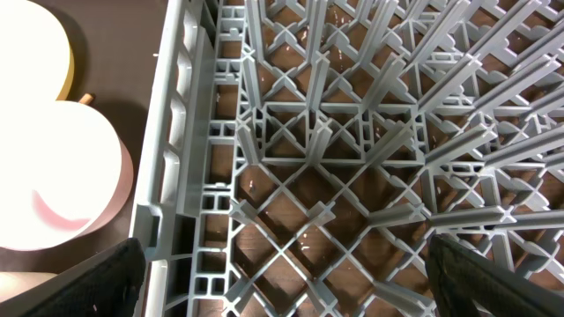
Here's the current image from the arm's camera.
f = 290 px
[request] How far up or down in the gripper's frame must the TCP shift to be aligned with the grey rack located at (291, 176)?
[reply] 4.9 centimeters down
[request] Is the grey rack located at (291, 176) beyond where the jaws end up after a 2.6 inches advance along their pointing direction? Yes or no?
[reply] yes
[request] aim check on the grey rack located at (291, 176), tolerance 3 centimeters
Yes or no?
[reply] no
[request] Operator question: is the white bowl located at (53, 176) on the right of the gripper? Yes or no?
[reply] no
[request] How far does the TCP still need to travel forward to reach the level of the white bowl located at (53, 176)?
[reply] 16.1 centimeters
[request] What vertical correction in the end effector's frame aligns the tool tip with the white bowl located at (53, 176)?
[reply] 5.6 centimeters down
